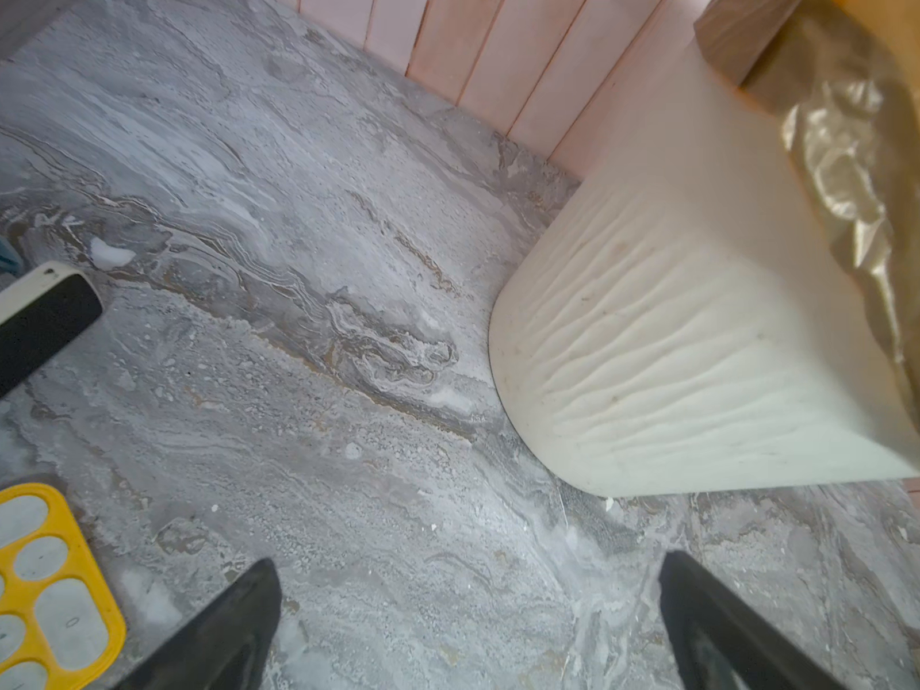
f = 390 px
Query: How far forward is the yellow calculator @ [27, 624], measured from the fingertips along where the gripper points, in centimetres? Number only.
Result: 3.6
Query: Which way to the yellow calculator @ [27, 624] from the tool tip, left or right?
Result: left
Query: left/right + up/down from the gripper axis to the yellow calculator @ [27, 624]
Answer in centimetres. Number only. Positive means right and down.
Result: -18.0, 7.4
